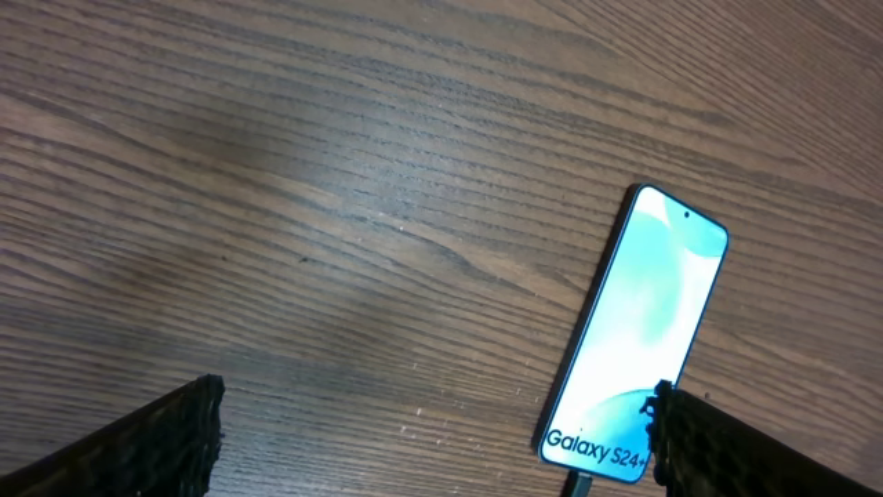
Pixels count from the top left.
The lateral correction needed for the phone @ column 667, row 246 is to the right.
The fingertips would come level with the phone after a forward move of 0.15 m.
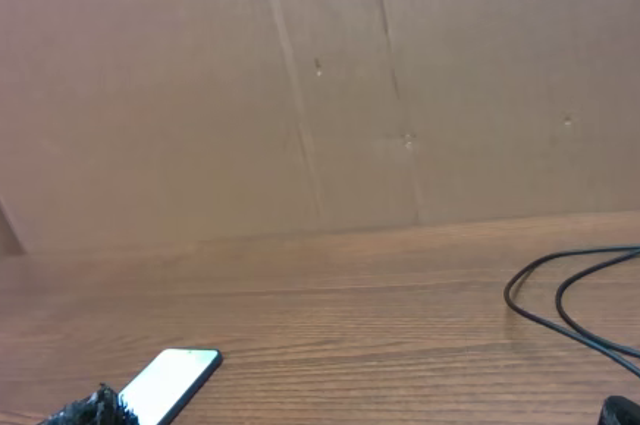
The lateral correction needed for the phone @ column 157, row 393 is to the left.
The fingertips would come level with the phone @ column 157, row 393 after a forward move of 0.26 m.
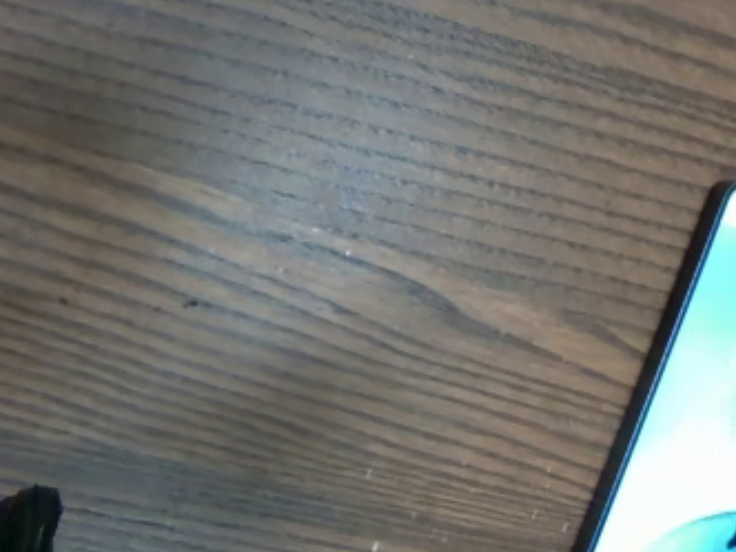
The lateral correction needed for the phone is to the right.
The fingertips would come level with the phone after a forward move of 0.13 m.
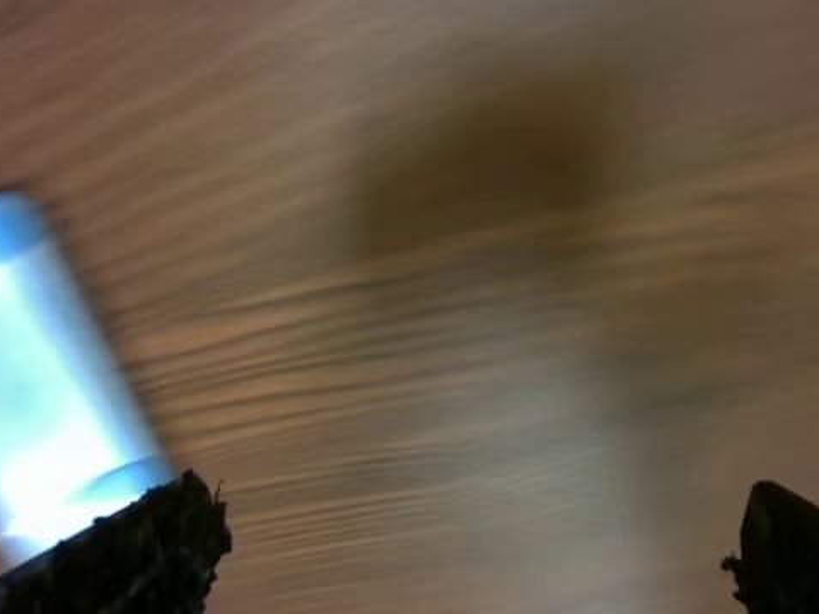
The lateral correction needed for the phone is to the left.
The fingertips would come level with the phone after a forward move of 0.09 m.
